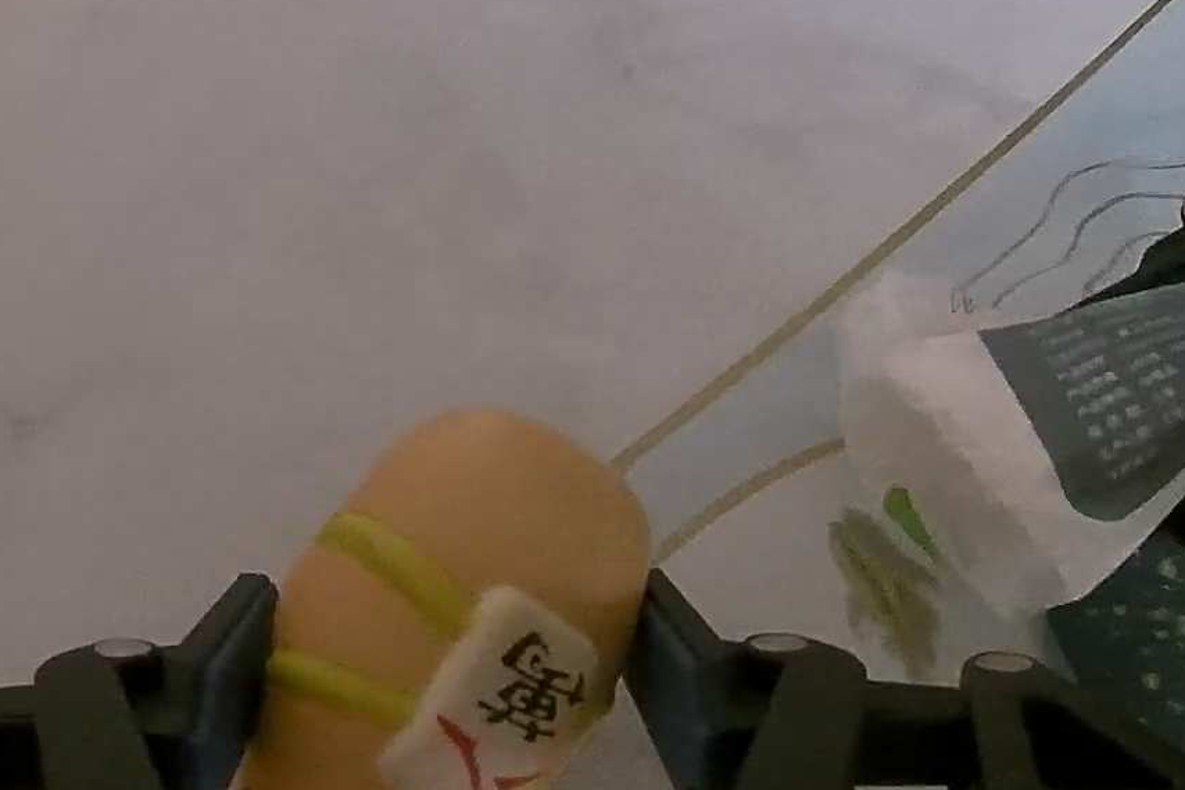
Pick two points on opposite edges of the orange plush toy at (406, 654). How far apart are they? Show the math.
Physical size ≈ 4.3 cm
Opposite edges: (277, 622), (608, 705)
Size in pixels = sqrt((608 - 277)^2 + (705 - 622)^2) = 341 px
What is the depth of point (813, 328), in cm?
22.8
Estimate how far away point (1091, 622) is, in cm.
18.1
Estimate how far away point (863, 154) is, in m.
0.262
